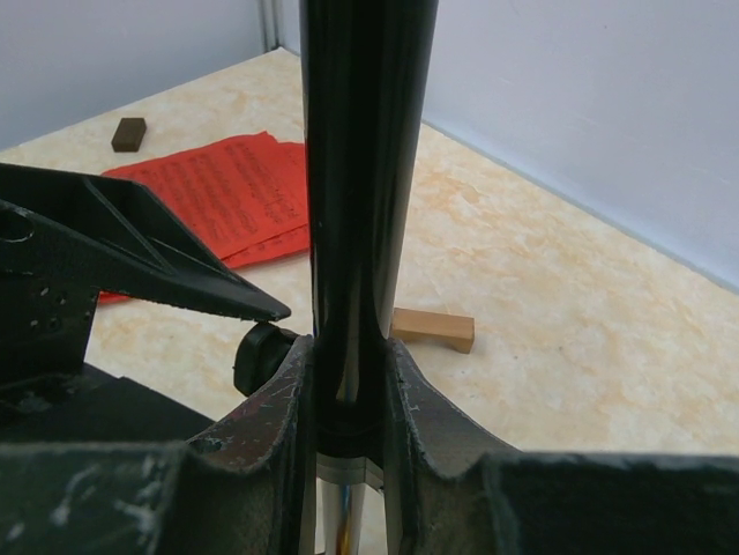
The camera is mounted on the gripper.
**Are the camera and the surface at column 345, row 374 separated by more than 20 cm? True or false?**
false

**Are the camera and the surface at column 258, row 147 separated by more than 200 cm? True or false?**
false

**Are the camera and the surface at column 193, row 127 separated by more than 50 cm? True or false?**
true

**Are the camera and the surface at column 677, row 308 separated by more than 20 cm? True or false?**
true

